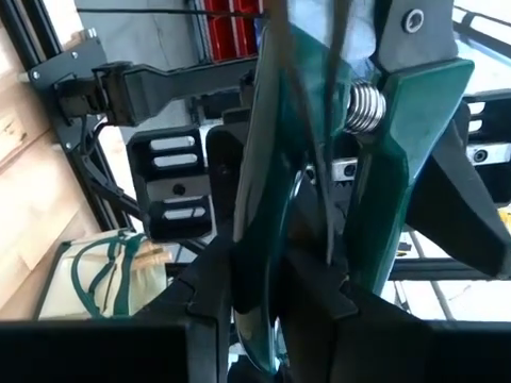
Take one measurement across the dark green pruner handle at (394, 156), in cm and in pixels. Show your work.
Real span ≈ 5.5 cm
Edges: (349, 267), (432, 65)
Span in the image = √((432 - 349)² + (267 - 65)²) = 218 px
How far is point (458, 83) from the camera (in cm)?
7.8
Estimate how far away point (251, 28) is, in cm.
387.8
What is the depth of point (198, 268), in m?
0.08
